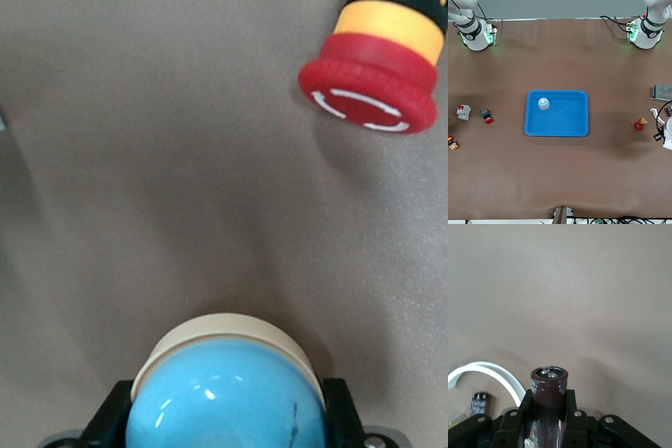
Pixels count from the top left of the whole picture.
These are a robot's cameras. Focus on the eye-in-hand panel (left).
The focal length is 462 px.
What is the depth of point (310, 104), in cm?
14.4
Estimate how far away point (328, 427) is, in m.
0.132
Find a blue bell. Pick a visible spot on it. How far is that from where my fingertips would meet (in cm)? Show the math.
Where the fingertips would meet: at (230, 398), depth ≈ 16.4 cm
Blue bell: at (227, 414), depth ≈ 11.9 cm
Ahead = object depth - fingertip depth = 11.9 - 16.4 = -4.5 cm
Right of the fingertips ≈ 0.2 cm
Down from the fingertips ≈ -1.2 cm
Distance = sqrt(ahead^2 + right^2 + down^2) = sqrt((-4.5)^2 + 0.2^2 + (-1.2)^2) = 4.7 cm
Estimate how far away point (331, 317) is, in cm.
15.1
